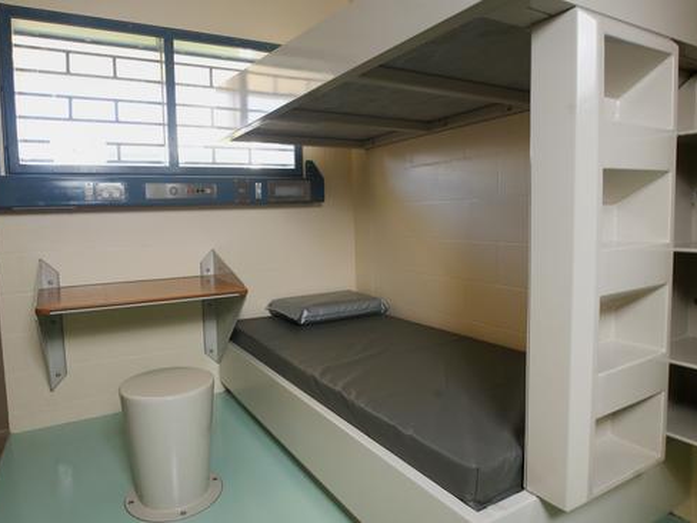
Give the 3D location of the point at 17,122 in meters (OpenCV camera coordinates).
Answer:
(-1.62, -0.68, 2.23)

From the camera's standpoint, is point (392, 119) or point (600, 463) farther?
point (392, 119)

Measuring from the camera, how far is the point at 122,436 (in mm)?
2297

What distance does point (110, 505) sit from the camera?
1.75 meters

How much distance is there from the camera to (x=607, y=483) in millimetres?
1170

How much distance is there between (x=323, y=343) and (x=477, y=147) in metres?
1.19

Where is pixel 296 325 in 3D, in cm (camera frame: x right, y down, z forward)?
(-29, 36, 261)

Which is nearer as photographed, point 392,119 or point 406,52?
point 406,52

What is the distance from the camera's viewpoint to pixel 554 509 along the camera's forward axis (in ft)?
4.08

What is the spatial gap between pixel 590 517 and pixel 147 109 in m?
2.68

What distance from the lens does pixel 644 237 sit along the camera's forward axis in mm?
1320

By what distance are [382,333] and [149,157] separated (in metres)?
1.62

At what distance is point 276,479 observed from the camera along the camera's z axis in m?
1.92

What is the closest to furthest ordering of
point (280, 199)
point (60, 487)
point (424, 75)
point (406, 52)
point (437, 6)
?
point (437, 6), point (406, 52), point (424, 75), point (60, 487), point (280, 199)

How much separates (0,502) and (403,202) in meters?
2.33

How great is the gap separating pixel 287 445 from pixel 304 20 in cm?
249

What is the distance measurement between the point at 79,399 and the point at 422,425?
2015 millimetres

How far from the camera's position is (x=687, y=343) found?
1.52 metres

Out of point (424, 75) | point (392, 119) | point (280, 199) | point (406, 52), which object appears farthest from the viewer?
point (280, 199)

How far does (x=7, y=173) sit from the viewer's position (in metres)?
2.21

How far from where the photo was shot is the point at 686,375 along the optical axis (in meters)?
1.61

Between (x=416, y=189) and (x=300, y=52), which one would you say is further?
(x=416, y=189)

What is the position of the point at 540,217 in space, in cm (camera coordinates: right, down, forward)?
(44, -10, 109)
